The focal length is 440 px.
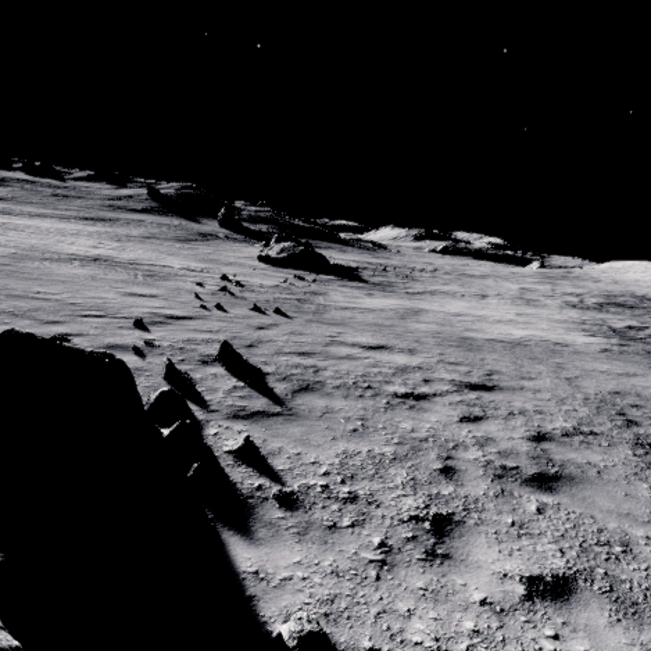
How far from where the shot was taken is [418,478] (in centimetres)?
572

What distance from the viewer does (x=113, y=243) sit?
30883 mm

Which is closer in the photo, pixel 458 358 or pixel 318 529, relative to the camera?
pixel 318 529

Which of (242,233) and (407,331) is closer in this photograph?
(407,331)

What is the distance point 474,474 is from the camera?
20.0 feet

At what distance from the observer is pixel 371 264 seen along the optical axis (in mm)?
48424

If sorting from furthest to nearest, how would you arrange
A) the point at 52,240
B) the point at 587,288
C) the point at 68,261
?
the point at 587,288, the point at 52,240, the point at 68,261

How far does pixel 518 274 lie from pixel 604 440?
189 feet

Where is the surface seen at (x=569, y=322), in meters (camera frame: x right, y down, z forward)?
(12.55, -0.10, 24.13)

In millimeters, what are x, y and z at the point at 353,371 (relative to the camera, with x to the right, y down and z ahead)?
(591, 1027, 9904)

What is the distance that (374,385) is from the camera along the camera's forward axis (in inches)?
361

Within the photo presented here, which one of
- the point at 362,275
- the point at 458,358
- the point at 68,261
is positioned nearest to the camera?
the point at 458,358

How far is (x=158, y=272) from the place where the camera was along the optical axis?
20.2m

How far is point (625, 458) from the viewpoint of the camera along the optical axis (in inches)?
298

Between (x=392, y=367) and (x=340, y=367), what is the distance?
1431mm

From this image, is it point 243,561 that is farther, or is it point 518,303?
point 518,303

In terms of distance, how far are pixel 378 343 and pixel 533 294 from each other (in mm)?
29001

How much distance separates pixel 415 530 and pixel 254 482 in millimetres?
1786

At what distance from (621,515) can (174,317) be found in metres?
10.5

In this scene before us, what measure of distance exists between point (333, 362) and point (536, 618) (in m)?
6.95

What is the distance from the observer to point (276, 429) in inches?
252

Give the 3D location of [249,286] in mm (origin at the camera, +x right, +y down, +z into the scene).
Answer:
(-3584, -1785, 20457)

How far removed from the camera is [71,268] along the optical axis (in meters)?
17.3
